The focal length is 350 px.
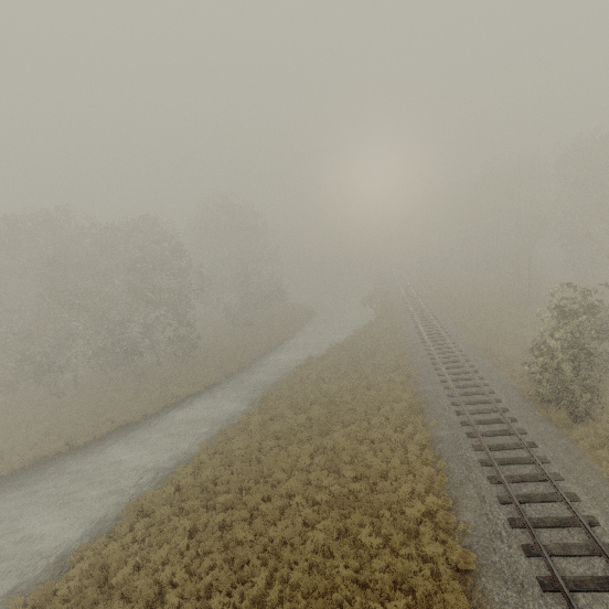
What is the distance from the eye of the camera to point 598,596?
336 inches

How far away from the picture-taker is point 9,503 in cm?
1862

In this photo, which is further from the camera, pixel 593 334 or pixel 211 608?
pixel 593 334

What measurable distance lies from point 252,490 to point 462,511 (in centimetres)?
853

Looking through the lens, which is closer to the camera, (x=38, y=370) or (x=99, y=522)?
(x=99, y=522)

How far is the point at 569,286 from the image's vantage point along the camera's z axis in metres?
17.2

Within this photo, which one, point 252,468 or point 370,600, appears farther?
point 252,468

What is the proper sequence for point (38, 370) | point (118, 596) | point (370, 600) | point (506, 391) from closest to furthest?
1. point (370, 600)
2. point (118, 596)
3. point (506, 391)
4. point (38, 370)

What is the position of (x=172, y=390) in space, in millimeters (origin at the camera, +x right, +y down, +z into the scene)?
(-10501, 6876, 28989)

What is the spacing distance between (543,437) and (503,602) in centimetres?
813

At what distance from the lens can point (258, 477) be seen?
1626cm

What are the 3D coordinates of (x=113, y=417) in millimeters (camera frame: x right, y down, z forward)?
(-13703, 8151, 26234)

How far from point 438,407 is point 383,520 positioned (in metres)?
8.14

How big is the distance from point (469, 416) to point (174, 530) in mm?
13737

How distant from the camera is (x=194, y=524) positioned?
46.2ft

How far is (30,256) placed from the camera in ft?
101

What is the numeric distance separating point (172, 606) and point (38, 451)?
16056 mm

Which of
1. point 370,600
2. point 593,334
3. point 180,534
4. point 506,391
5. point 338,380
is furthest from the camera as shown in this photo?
point 338,380
